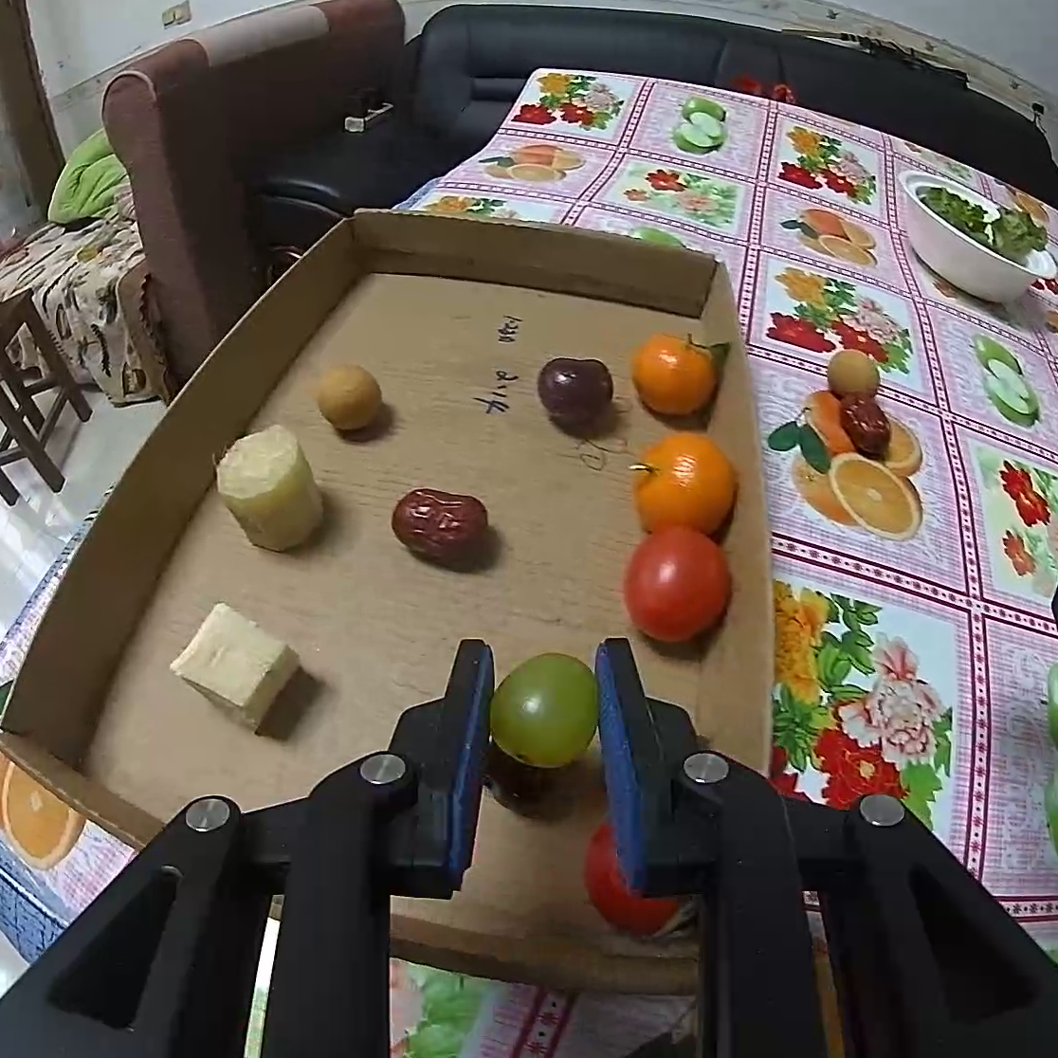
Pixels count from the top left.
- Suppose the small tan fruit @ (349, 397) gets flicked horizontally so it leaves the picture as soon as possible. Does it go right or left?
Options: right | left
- left
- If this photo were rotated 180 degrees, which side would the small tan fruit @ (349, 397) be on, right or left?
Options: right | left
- right
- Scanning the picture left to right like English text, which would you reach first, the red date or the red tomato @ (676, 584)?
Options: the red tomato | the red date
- the red date
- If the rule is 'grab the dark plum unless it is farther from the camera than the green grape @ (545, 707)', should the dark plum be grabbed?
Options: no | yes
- no
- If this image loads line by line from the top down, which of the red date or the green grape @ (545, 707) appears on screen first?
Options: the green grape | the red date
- the red date
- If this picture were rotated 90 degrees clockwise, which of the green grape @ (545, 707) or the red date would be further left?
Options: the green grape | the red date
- the green grape
